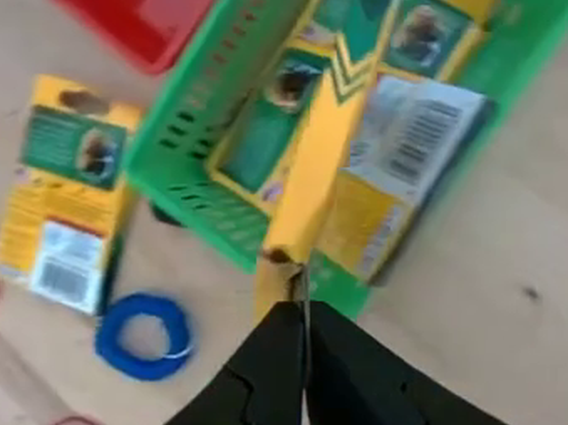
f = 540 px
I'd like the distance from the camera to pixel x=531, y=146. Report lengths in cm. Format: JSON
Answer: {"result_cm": 23.8}
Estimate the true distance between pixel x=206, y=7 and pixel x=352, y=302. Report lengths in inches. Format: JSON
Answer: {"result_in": 6.7}
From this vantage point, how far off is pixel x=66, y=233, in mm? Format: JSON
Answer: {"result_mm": 281}
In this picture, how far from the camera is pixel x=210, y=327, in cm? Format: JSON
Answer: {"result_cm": 27.2}
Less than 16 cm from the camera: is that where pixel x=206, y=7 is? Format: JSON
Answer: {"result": false}
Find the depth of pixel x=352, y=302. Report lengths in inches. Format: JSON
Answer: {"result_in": 7.3}
